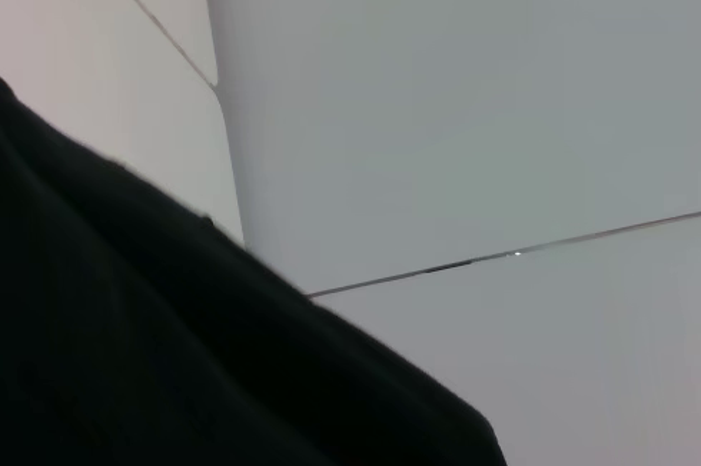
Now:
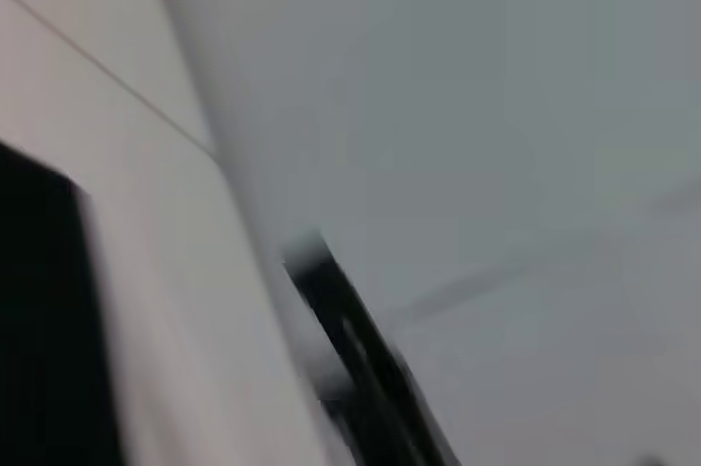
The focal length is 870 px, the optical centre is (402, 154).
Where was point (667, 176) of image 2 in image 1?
[666, 174]
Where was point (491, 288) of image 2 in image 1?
[465, 257]
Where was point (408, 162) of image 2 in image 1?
[402, 114]
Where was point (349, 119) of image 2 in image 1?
[349, 58]
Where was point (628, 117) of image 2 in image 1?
[638, 107]
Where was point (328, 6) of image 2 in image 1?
out of view
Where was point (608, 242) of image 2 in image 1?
[593, 231]
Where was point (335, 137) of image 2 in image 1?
[331, 75]
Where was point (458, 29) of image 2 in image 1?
out of view
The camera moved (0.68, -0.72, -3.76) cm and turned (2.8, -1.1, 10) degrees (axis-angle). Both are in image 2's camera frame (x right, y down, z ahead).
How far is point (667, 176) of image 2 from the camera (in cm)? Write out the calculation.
Match in image 1: (666, 174)
Lens distortion: small
With the camera's turn undone = (666, 174) rotated by (-2.8, 1.1, -10) degrees = (688, 169)
Disparity in x = 688 - 667 = 21 px
Pixels from centre = 688 - 402 = 286 px
Depth = (focal length * move right - pixels from centre * move ahead) / disparity = (870 * 0.68 - 286 * (-3.76)) / 21 = (591.6 - (-1075.36)) / 21 = 1666.96 / 21 = 79.4 cm
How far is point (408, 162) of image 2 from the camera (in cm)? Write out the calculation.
Match in image 1: (402, 114)
Lens distortion: small
With the camera's turn undone = (402, 114) rotated by (-2.8, 1.1, -10) degrees = (415, 155)
Disparity in x = 415 - 408 = 7 px, too small to triangulate
Depth ~ 81.6 cm
